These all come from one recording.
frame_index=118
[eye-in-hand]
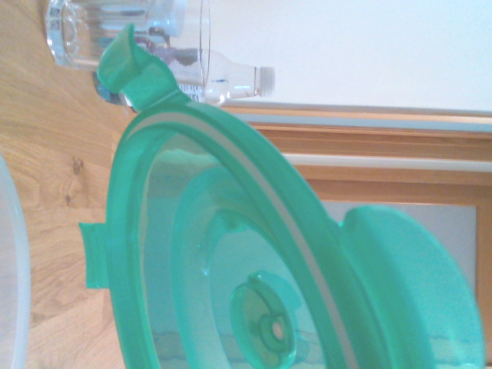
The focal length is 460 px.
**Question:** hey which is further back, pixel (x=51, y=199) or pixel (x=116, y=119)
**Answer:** Pixel (x=116, y=119) is farther.

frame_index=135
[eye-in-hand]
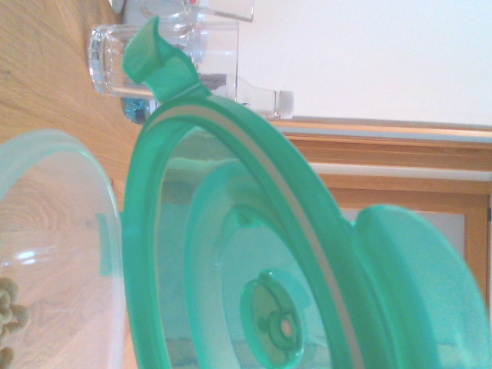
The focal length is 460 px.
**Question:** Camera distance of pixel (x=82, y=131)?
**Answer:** It's 438 millimeters away.

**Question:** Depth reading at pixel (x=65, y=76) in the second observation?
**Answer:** Pixel (x=65, y=76) in the second observation sits about 392 millimeters away.

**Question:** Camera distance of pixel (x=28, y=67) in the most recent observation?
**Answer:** Roughly 326 millimeters from the viewpoint.

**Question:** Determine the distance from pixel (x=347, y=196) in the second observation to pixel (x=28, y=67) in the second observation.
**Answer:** Around 2990 millimeters, point to point.

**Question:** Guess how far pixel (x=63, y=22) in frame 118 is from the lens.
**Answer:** Looks like 424 millimeters.

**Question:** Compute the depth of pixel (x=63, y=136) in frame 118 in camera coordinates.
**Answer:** Pixel (x=63, y=136) in frame 118 sits about 470 millimeters away.

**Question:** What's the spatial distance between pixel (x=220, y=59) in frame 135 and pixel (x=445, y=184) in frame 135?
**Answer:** Straight line: 2984 millimeters.

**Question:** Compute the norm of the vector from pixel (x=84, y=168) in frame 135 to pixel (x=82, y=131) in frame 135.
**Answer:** Straight line: 34 millimeters.

